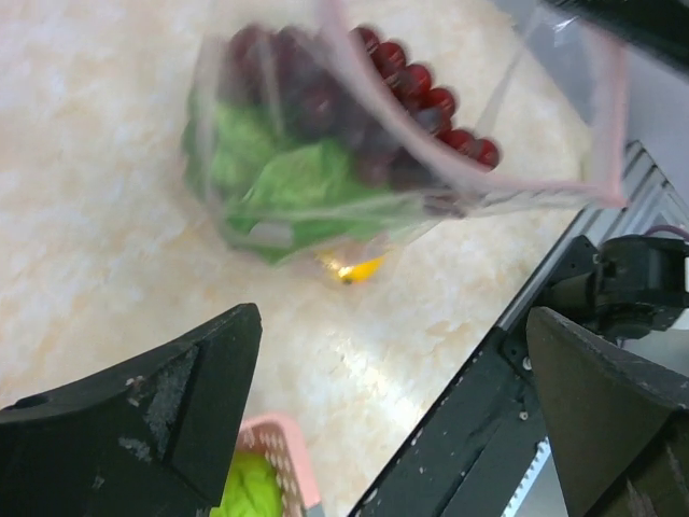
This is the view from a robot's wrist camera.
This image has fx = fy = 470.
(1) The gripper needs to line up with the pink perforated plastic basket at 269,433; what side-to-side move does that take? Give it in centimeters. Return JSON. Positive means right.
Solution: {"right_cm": -8.0}
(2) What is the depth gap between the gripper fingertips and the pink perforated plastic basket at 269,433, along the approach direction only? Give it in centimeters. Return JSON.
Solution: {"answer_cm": 2.9}
